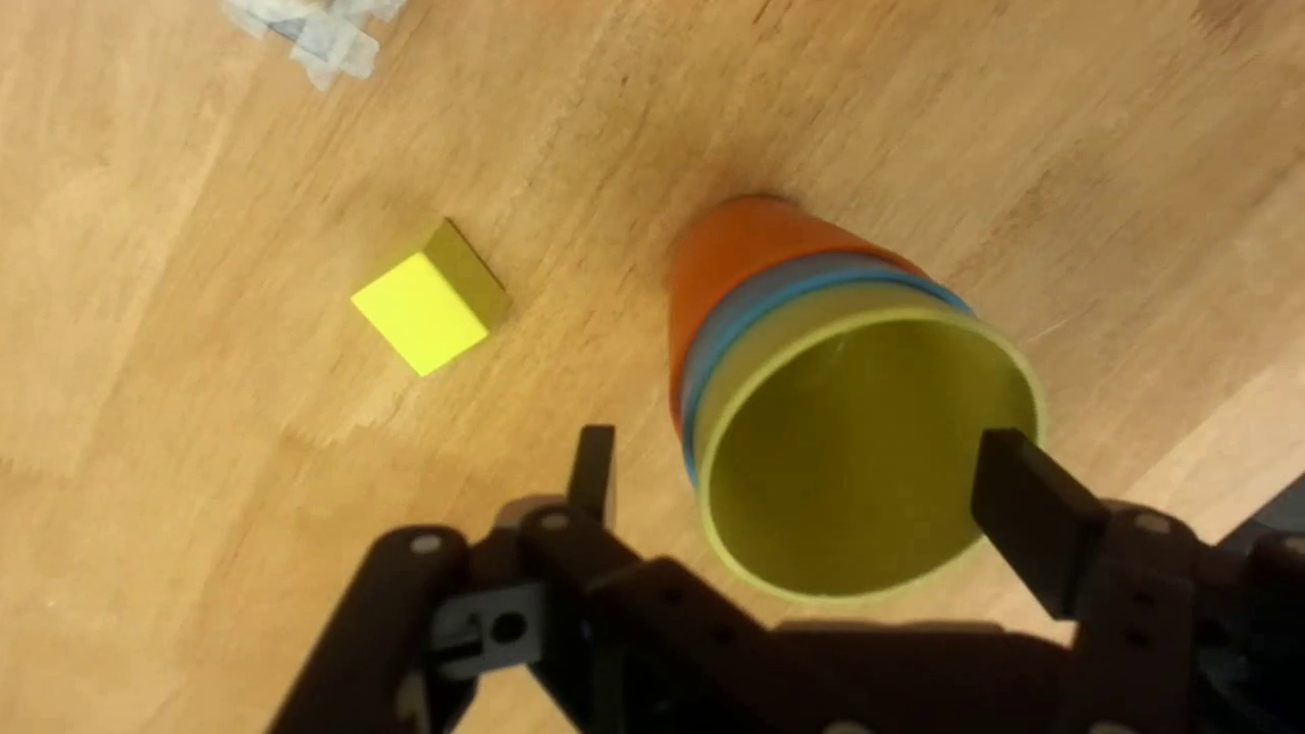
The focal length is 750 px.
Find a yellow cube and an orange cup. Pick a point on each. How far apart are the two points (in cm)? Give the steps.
Yellow cube: pixel (432, 304), depth ≈ 23.2 cm
Orange cup: pixel (754, 232), depth ≈ 21.4 cm
Gap in the image plane ≈ 9.9 cm
Depth gap = 23.2 - 21.4 = 1.8 cm
Straight-line distance = √(gap in the image plane² + depth gap²) = √(9.9² + 1.8²) = 10.1 cm
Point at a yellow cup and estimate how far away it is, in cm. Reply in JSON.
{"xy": [858, 390], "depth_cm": 23.6}
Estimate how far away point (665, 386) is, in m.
0.29
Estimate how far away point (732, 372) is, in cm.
16.5
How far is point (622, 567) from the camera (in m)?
0.10
